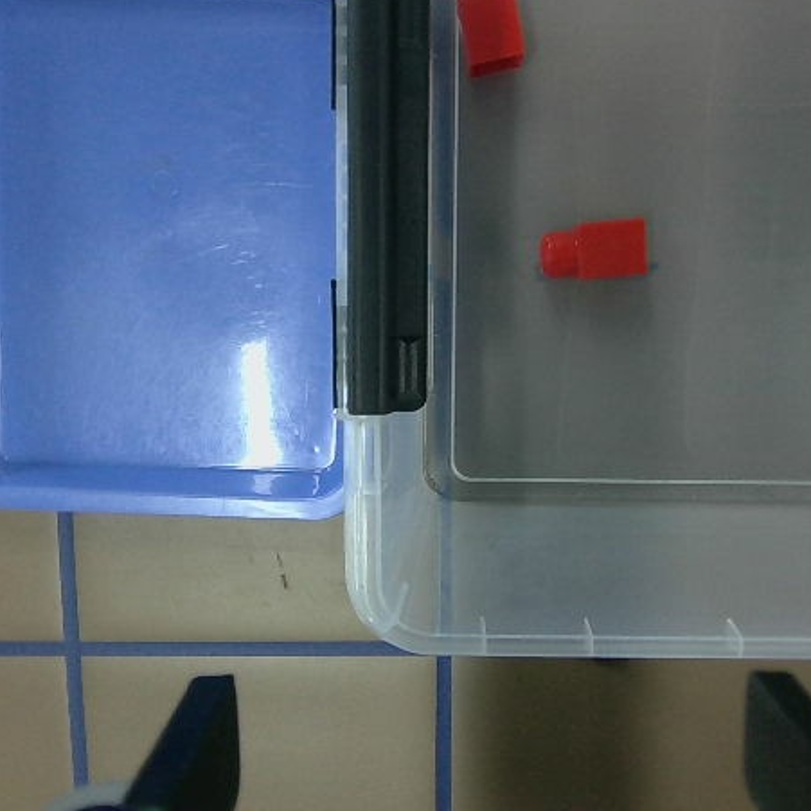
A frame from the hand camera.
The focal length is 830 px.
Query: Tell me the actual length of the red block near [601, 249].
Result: 5.7 cm or so.
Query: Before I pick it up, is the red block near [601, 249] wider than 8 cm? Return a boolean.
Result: false
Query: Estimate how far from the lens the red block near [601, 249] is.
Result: 46.4 cm from the camera.
